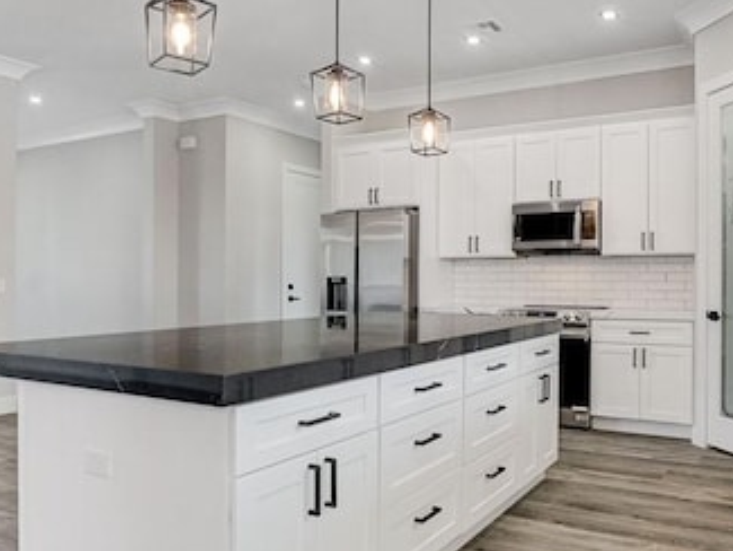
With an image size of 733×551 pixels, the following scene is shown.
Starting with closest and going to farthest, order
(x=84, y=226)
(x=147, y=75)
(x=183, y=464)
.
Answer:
(x=183, y=464)
(x=147, y=75)
(x=84, y=226)

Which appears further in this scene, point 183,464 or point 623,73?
point 623,73

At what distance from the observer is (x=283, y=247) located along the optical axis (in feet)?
24.9

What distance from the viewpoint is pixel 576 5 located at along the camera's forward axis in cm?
418

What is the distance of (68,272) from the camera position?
28.6 feet

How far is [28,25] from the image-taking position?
201 inches

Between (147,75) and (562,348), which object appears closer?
(562,348)

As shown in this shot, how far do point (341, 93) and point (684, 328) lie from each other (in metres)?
3.01

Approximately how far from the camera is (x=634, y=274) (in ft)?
16.3

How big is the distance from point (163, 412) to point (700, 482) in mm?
3075

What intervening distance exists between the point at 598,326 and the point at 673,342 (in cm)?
55

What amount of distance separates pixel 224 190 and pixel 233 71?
1353mm

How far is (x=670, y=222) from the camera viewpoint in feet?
14.7

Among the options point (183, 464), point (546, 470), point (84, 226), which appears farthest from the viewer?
point (84, 226)

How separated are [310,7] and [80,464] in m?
3.53

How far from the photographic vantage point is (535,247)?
5.05 metres

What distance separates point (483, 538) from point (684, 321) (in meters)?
2.45

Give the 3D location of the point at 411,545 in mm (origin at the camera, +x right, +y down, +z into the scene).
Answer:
(168, 937, 2249)

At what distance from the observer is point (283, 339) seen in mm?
2319

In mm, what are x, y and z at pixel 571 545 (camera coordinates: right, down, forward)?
(899, 1172, 2714)

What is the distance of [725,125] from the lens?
397cm

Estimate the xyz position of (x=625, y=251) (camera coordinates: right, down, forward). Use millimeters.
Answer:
(1979, -180, 4697)

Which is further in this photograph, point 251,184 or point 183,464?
point 251,184
